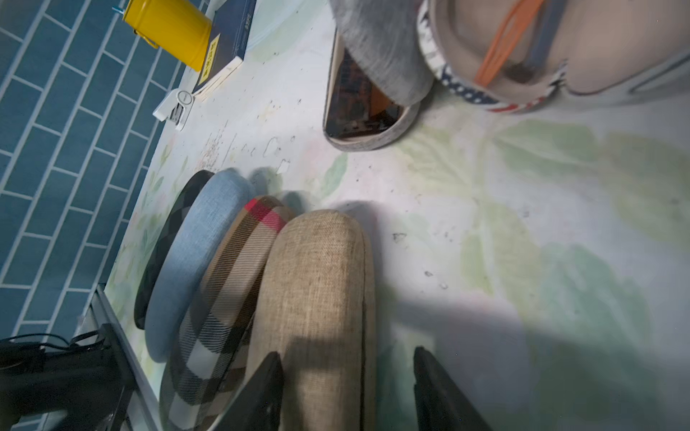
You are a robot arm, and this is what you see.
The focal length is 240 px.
Prompt: Tell me the sideways distance I'd have to cover to line up with the tan case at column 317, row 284. I need it in meters. Use a full sentence.
Response: To be in line with the tan case, the fingertips should slide 0.014 m to the left.

Prompt: Distance the end effector must still advance to come level with the tan case, in meters? Use a full sentence.
Response: Ignoring sideways offset, the tan case is ahead of the fingertips along the approach axis by 0.020 m.

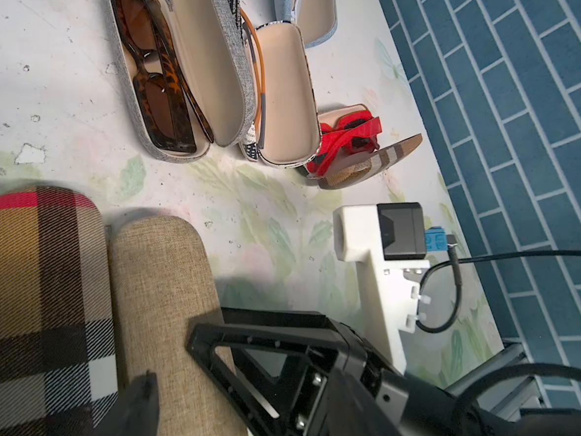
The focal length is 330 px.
Prompt: Tell me the sideways distance I'd have to cover to line up with the plaid case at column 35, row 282. I need it in meters. Use a full sentence.
Response: To be in line with the plaid case, the fingertips should slide 0.101 m to the left.

Prompt: Distance the end effector must still advance to come level with the plaid case, in meters? Use a full sentence.
Response: Ignoring sideways offset, the plaid case is ahead of the fingertips along the approach axis by 0.062 m.

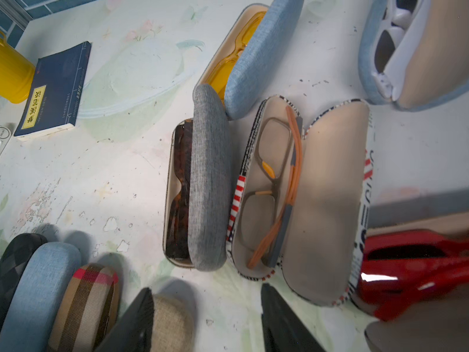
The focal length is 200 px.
Prompt: Tell me the sideways distance I'd have to cover to line up with the grey case at column 210, row 182. I need it in meters. Use a full sentence.
Response: To be in line with the grey case at column 210, row 182, the fingertips should slide 0.002 m to the right.

Prompt: Distance the end effector must still advance to come level with the grey case at column 210, row 182, in meters? Use a full sentence.
Response: Ignoring sideways offset, the grey case at column 210, row 182 is ahead of the fingertips along the approach axis by 0.074 m.

